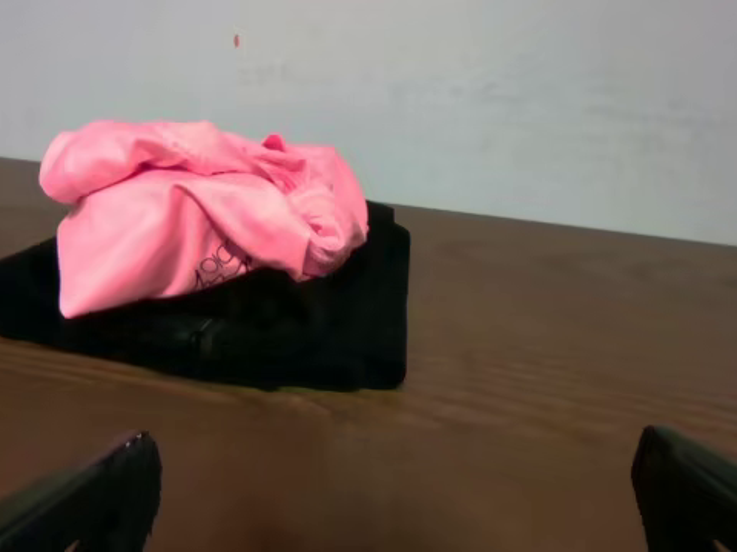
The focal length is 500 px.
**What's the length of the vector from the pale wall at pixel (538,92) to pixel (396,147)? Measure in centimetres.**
16.9 centimetres.

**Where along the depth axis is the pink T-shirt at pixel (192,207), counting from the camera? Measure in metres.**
0.285 metres.

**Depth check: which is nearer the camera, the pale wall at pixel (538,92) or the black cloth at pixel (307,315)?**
The black cloth.

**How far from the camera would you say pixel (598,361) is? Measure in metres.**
0.392 metres.

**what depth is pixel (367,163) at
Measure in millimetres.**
602 millimetres.

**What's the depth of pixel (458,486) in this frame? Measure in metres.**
0.284 metres.

